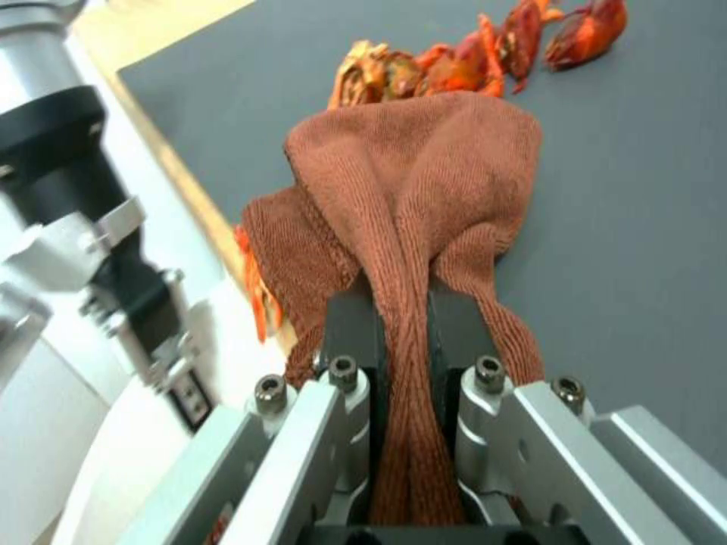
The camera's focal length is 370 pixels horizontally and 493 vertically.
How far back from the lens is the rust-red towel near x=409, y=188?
Roughly 5.4 in.
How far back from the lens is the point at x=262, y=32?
Roughly 14.9 in.
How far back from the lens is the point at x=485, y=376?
Roughly 3.4 in.
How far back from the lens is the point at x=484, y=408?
Roughly 3.3 in.
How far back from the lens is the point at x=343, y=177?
Roughly 5.4 in.
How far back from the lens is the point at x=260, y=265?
Roughly 6.1 in.
